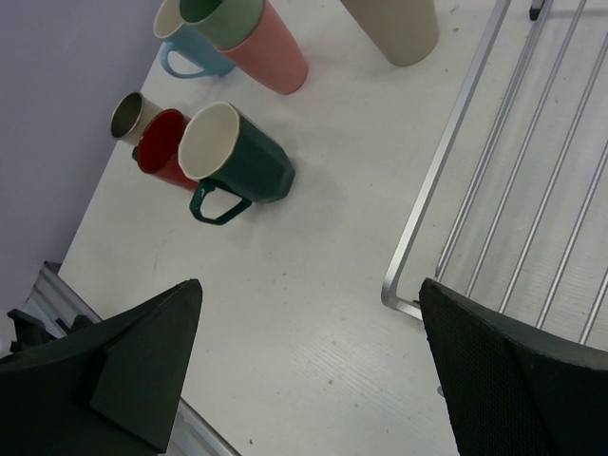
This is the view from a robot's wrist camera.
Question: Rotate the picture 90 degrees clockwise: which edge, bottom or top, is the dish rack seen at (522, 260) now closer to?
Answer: bottom

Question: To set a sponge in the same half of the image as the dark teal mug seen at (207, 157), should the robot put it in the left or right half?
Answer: left

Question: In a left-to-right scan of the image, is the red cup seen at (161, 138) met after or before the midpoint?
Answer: before

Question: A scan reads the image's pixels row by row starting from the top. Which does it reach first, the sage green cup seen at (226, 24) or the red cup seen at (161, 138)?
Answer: the sage green cup

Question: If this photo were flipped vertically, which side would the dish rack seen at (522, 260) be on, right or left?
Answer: right

